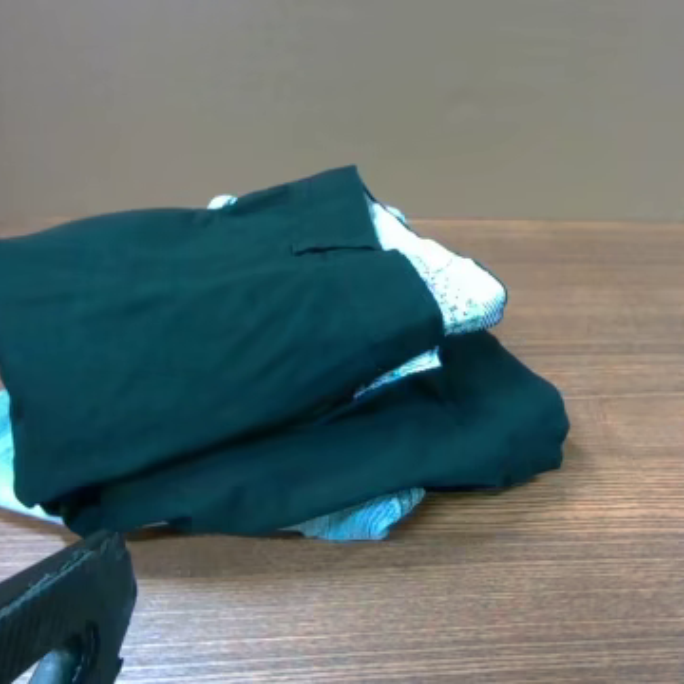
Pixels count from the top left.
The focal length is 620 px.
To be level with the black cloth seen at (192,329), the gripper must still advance 17.0 centimeters.
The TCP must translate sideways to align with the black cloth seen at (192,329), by 10.5 centimeters left.
